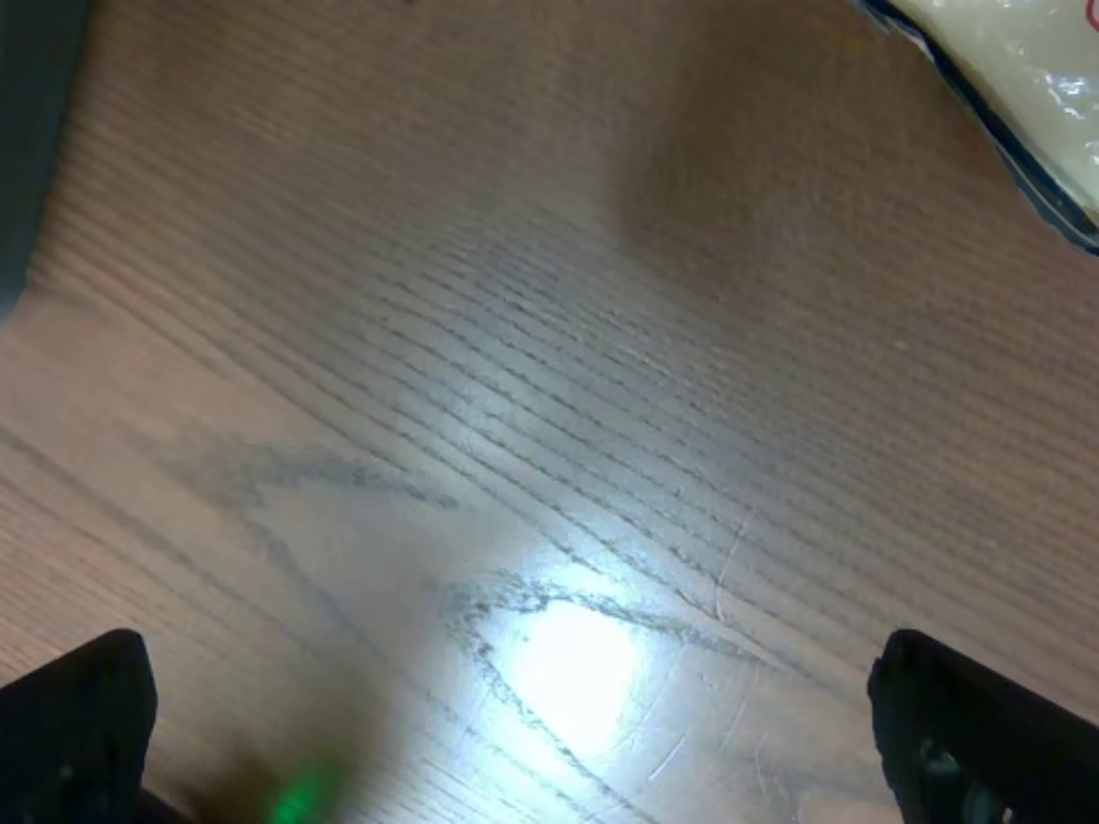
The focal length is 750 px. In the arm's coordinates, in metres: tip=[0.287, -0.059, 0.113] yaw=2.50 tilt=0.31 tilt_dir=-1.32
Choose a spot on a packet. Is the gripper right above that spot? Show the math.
Packet: pixel (1090, 78)
Going straight down, the gripper lands at: (607, 420)
Offset right in the image ≈ 0.087 m
Offset up in the image ≈ 0.082 m
Image right, in the arm's axes = (cos(yaw), sin(yaw)) = (cos(2.50), sin(2.50)) = (-0.801, 0.598)
Image up, in the arm's axes = (-sin(yaw), cos(yaw)) = (-0.598, -0.801)
Move = offset right × image right + offset up × image up = 0.087 × (-0.801, 0.598) + 0.082 × (-0.598, -0.801) = (-0.119, -0.014) m
Target = tip + move = (0.287, -0.059) + (-0.119, -0.014) = (0.168, -0.073) m
Distance to move = √((-0.119)² + (-0.014)²) = 0.120 m
Lined up (within 0.02 m)? 0.120 ≥ 0.02, so no
